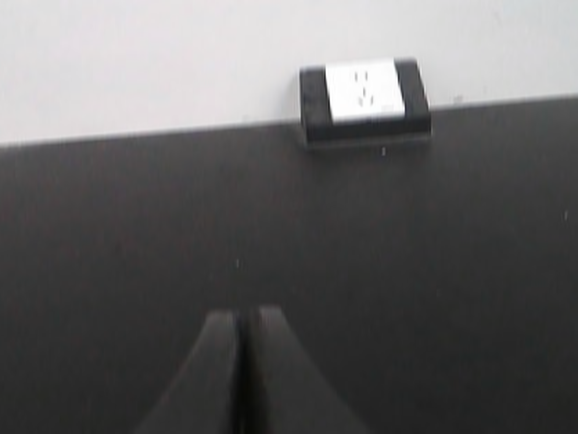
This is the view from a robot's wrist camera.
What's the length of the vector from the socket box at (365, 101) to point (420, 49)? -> 11.5 centimeters
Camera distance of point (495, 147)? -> 76.2 centimeters
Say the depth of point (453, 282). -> 53.4 centimeters
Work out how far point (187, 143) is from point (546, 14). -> 46.3 centimeters
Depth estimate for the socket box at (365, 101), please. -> 80.2 centimeters
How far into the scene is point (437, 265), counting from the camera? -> 55.6 centimeters
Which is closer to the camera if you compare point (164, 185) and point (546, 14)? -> point (164, 185)
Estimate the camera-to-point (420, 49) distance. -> 85.2 centimeters
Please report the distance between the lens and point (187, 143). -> 83.0 centimeters
